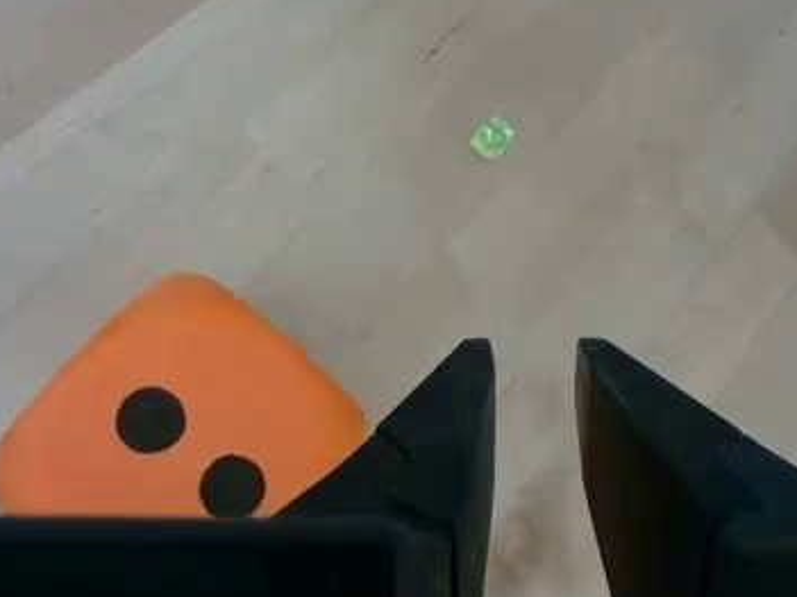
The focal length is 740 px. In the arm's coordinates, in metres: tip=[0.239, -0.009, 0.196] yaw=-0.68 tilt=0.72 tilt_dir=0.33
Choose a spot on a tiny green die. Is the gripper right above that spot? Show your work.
Tiny green die: at (493, 139)
Where the gripper would land: (330, 398)
Error right in the picture ≈ 0.084 m
Error up in the picture ≈ 0.116 m
Picture right, in the arm's axes = (cos(yaw), sin(yaw)) = (cos(-0.68), sin(-0.68)) = (0.778, -0.629)
Picture up, in the arm's axes = (-sin(yaw), cos(yaw)) = (0.629, 0.778)
Move = error right × picture right + error up × picture up = 0.084 × (0.778, -0.629) + 0.116 × (0.629, 0.778) = (0.138, 0.037) m
New position = tip + move = (0.239, -0.009) + (0.138, 0.037) = (0.377, 0.028) m
Distance to move = √(0.138² + 0.037²) = 0.143 m
Lined up (within 0.02 m)? 0.143 ≥ 0.02, so no
